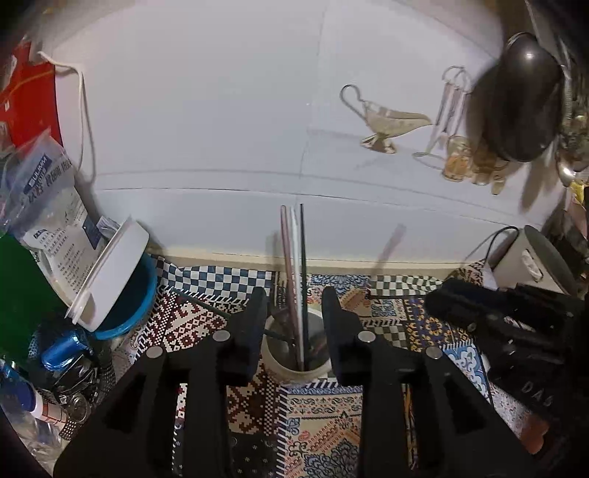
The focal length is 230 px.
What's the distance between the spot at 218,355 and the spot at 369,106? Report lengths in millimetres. 286 millimetres
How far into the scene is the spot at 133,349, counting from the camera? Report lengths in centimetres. 25.9 centimetres
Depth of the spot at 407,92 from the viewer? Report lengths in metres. 0.216 metres
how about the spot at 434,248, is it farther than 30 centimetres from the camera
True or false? true
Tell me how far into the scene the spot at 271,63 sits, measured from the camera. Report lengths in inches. 7.8 inches
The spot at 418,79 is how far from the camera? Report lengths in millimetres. 201 millimetres
